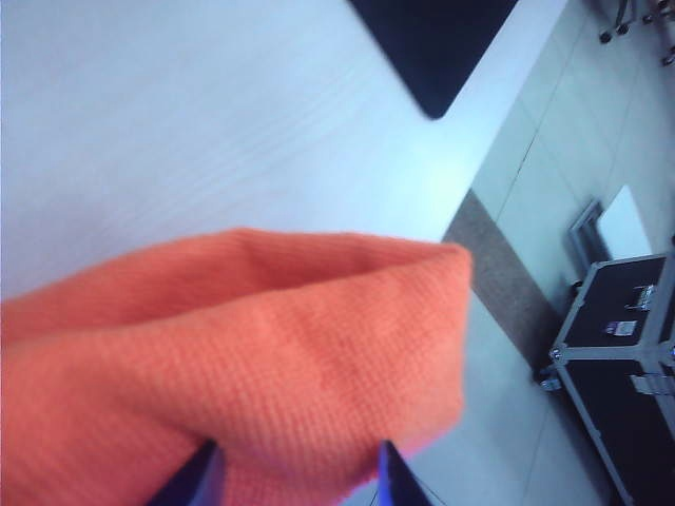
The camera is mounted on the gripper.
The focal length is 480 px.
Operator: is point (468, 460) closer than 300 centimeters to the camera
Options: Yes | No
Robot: Yes
